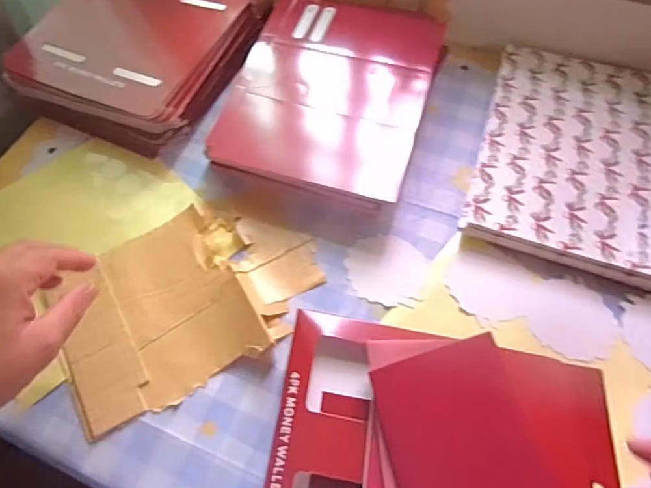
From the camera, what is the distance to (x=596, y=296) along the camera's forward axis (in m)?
0.454

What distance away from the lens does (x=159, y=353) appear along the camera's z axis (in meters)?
0.397

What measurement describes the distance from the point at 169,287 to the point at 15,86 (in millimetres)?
301

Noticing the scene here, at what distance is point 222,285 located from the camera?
1.387 feet

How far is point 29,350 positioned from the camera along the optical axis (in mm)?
274

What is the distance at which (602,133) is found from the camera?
525mm

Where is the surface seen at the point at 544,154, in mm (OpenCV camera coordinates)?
(205, -86, 506)

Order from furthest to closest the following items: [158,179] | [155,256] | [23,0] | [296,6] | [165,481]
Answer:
1. [23,0]
2. [296,6]
3. [158,179]
4. [155,256]
5. [165,481]

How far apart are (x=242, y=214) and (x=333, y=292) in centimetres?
11.5

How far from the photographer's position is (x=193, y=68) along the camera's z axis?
19.87 inches

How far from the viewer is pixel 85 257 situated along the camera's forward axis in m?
0.328

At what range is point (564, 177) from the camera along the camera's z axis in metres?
0.494

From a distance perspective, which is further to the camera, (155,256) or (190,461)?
(155,256)

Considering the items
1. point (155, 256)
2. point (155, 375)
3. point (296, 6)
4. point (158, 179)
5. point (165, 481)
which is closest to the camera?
point (165, 481)

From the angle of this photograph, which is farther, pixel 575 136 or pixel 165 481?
pixel 575 136

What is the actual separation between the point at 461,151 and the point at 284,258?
0.220 m

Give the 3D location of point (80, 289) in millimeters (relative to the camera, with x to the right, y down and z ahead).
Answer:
(-163, 30, 319)

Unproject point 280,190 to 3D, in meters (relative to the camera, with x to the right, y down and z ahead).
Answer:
(-0.046, -0.052, 0.493)

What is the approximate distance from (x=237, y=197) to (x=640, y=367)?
360 millimetres

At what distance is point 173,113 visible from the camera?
1.589ft

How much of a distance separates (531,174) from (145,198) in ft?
1.213

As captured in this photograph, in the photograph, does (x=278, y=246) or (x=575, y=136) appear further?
(x=575, y=136)

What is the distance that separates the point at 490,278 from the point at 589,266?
8.0 cm
